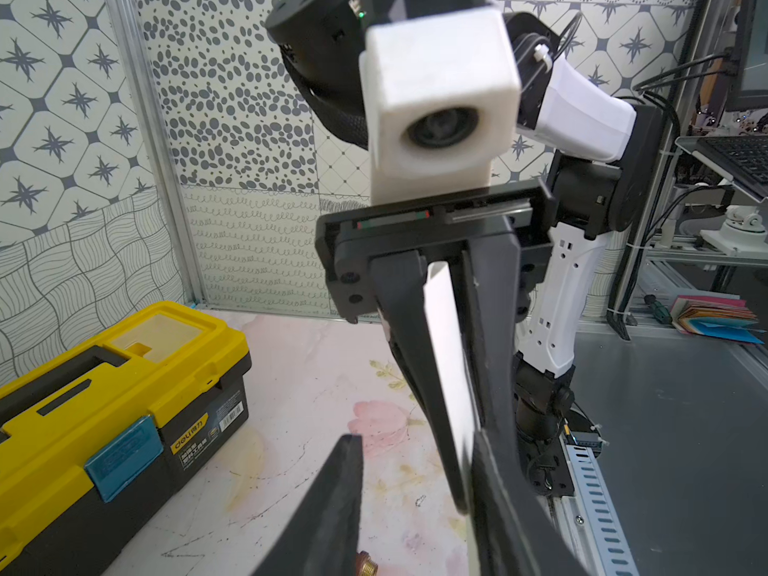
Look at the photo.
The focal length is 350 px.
In the wrist camera, up or down from the end effector centerline, how far is the toolbox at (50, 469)? (in mm) Format: JSON Positive means up. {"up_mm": -231}
How far must I push the gripper forward so the fingertips line up with the toolbox? (in mm) Format: JSON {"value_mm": 147}
